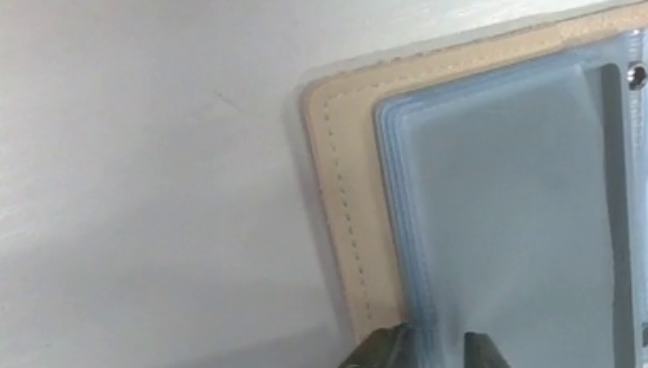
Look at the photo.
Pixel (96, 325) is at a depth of 14 centimetres.
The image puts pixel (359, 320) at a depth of 15 centimetres.
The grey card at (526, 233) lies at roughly 16 centimetres from the camera.
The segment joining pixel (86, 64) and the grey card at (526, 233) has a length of 10 centimetres.
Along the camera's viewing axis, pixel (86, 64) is 13 centimetres out.
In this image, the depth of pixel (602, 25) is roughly 16 centimetres.
